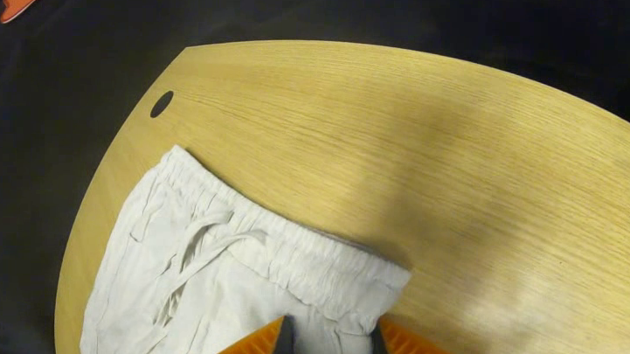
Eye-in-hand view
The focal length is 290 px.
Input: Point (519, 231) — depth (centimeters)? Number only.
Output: 11.6
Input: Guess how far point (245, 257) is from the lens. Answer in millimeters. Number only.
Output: 170
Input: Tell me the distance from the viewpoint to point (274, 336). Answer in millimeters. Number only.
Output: 113
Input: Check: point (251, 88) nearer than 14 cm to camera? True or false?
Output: false
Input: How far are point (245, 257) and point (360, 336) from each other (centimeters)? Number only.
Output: 9.1
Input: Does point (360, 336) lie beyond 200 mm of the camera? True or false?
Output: false
